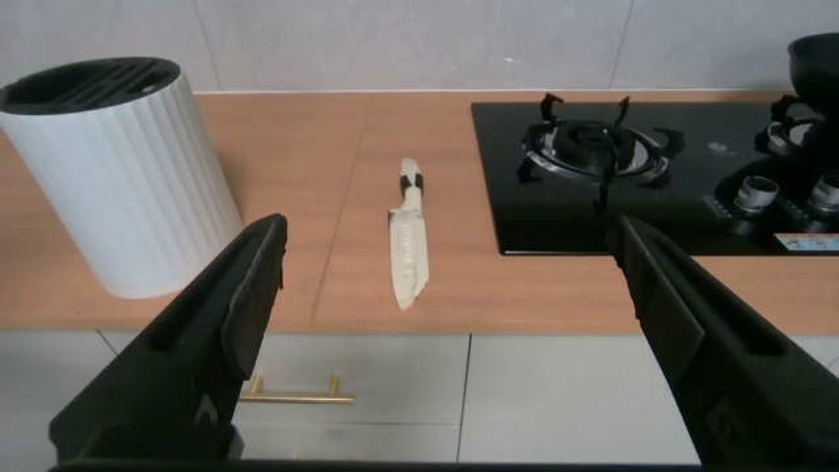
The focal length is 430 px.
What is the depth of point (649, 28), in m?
0.804
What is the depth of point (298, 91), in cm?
87.6
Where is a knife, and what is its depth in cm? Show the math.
Position in the image: (409, 236)
Endpoints: (389, 235), (426, 232)
Apparent span = √((426 - 389)² + (235 - 232)²) = 37 px
Physical span ≈ 4.2 cm
Distance from the camera = focal length × physical span / apparent span = 430 × 4.2 / 37 = 48.8 cm
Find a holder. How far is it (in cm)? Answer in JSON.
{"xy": [125, 171], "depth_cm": 34.9}
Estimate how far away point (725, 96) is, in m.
0.863
